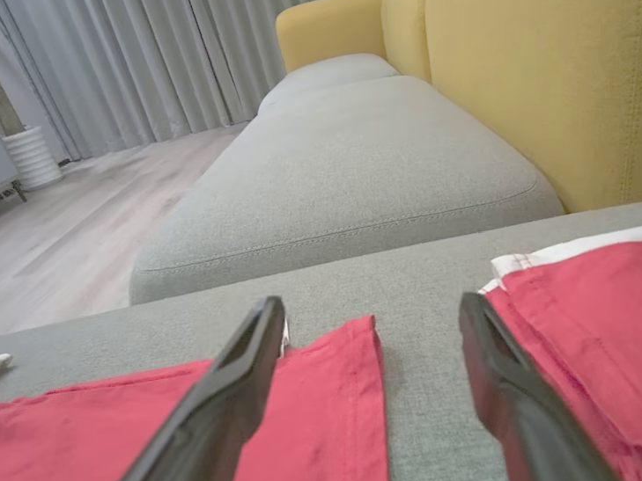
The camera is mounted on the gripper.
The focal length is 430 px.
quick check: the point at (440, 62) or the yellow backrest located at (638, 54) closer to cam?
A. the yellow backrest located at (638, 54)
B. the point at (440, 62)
A
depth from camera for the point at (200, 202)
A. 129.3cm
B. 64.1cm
B
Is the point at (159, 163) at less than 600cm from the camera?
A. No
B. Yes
B
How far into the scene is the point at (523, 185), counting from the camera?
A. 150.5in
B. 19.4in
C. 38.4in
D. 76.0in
B
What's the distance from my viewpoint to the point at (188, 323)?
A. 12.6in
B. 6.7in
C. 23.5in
A
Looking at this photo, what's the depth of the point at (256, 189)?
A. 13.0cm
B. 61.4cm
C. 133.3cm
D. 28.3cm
B
